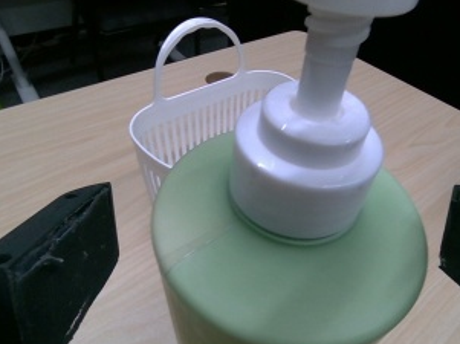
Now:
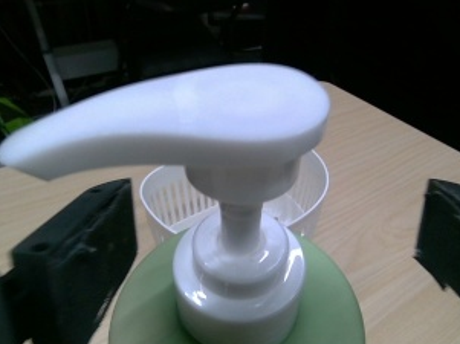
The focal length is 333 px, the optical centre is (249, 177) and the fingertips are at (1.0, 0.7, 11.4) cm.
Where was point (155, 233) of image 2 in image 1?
[148, 175]
